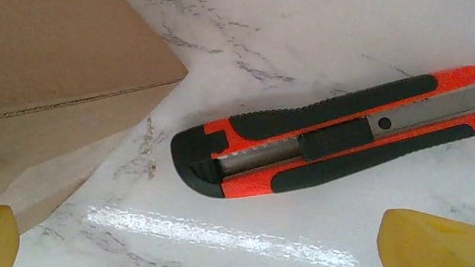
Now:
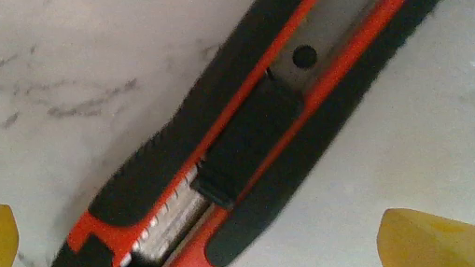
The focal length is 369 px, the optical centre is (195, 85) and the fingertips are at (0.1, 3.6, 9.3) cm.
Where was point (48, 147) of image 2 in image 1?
[221, 77]
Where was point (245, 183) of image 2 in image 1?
[322, 156]
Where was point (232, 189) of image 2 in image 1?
[316, 154]
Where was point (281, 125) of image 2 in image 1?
[356, 143]
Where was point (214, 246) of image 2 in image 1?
[278, 178]
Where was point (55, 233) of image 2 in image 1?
[180, 122]
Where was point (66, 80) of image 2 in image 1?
[260, 54]
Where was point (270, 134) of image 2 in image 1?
[348, 143]
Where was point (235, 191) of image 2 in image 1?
[316, 157]
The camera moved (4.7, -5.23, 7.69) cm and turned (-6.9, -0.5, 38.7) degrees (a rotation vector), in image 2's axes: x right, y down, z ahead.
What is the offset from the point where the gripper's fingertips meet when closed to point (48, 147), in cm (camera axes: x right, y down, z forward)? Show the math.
Same point in image 1: (221, 77)
Lens distortion: small
With the camera's turn undone = (221, 77) rotated by (6.9, 0.5, -38.7) degrees = (199, 20)
Shift in x = 199 - 48 = 151 px
Pixels from centre = 199 - 195 = 4 px
Depth = (focal length × move right - pixels from centre × move ahead) / shift = (369 × 4.7 - 4 × 7.69) / 151 = (1734.3 - 30.76) / 151 = 1703.54 / 151 = 11.3 cm
Right of the camera = (x - centre x) × depth / focal length = (48 - 195) × 11.3 / 369 = -4.5 cm
Down from the camera = (y - centre y) × depth / focal length = (147 - 85) × 11.3 / 369 = 1.9 cm
Offset = (right, down, depth) - fingertips = (-4.5, 1.9, 11.3) - (0.1, 3.6, 9.3) = (-4.6, -1.7, 2.0) cm
Would the fingertips close on that exact spot? no
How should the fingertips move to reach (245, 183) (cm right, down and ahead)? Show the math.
Same point in image 1: (322, 156)
Lens distortion: small
With the camera's turn undone = (322, 156) rotated by (6.9, 0.5, -38.7) degrees = (327, 19)
Shift in y = 19 - 183 = -164 px
Pixels from centre = 19 - 85 = -66 px
Depth = (focal length × move down - pixels from centre × move ahead) / shift = (369 × (-5.23) - (-66) × 7.69) / (-164) = (-1929.87 - (-507.54)) / (-164) = -1422.33 / (-164) = 8.7 cm
Right of the camera = (x - centre x) × depth / focal length = (245 - 195) × 8.7 / 369 = 1.2 cm
Down from the camera = (y - centre y) × depth / focal length = (183 - 85) × 8.7 / 369 = 2.3 cm
Offset = (right, down, depth) - fingertips = (1.2, 2.3, 8.7) - (0.1, 3.6, 9.3) = (1.1, -1.3, -0.6) cm
Would the fingertips close on that exact spot? maybe
